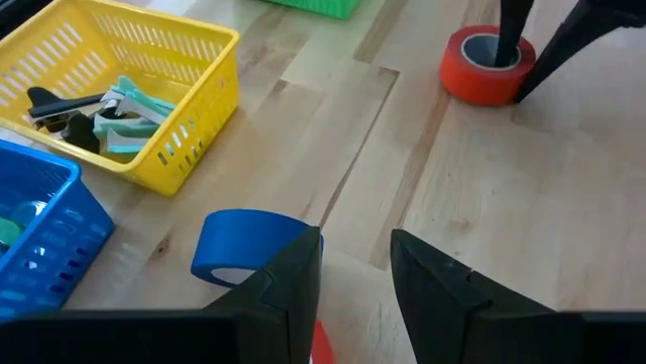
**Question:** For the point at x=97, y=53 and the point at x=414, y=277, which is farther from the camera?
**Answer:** point at x=97, y=53

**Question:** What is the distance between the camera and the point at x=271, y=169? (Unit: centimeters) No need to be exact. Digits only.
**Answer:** 22

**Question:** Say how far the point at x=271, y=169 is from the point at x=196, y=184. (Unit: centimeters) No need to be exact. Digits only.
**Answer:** 5

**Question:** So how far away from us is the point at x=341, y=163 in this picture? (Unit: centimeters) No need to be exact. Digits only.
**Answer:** 22

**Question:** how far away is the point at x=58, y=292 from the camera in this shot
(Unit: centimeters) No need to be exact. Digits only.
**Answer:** 18

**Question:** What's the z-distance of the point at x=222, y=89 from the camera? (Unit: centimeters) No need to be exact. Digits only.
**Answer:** 21

